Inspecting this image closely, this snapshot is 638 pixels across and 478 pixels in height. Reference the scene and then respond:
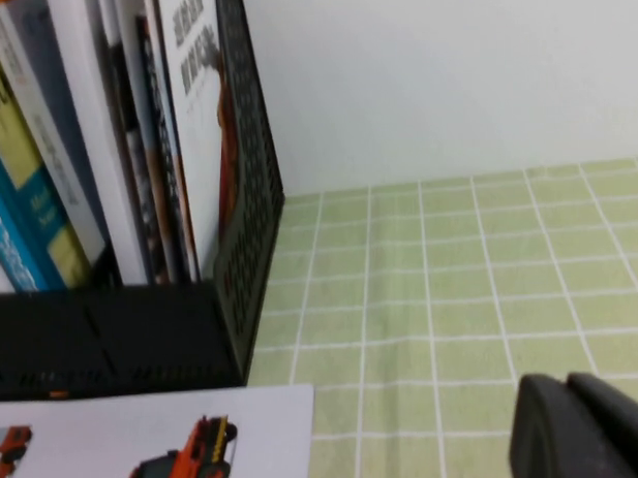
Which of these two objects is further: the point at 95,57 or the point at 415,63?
the point at 415,63

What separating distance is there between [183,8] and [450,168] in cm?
32.2

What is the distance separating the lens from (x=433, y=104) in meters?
0.559

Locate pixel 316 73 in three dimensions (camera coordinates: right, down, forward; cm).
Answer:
(-0.2, -14.5, 54.8)

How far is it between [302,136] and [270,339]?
0.704ft

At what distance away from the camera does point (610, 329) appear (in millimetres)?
415

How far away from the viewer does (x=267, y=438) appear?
1.254ft

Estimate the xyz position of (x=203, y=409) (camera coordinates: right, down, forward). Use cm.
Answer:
(-7.6, 11.2, 40.8)

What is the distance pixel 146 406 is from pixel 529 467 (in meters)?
0.356

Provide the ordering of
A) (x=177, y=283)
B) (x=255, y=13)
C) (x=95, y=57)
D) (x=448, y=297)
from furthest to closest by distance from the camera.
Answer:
(x=255, y=13) > (x=448, y=297) > (x=177, y=283) > (x=95, y=57)

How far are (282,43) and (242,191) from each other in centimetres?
15.4

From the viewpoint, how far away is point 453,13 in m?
0.510

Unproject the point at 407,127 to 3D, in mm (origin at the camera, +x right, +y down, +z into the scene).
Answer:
(81, -102, 574)

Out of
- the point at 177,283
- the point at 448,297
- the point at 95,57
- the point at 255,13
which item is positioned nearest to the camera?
the point at 95,57

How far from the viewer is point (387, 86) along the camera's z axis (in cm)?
55.1

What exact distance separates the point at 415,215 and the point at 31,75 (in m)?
0.330

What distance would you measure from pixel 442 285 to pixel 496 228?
8.4cm

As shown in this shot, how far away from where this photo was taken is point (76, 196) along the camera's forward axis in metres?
0.397

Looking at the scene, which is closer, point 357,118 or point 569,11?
point 569,11

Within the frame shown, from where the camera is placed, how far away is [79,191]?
0.395 meters

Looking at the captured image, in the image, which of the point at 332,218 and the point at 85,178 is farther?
the point at 332,218

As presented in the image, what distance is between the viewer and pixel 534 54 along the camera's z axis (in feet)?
1.728

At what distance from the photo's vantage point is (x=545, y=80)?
1.769 feet
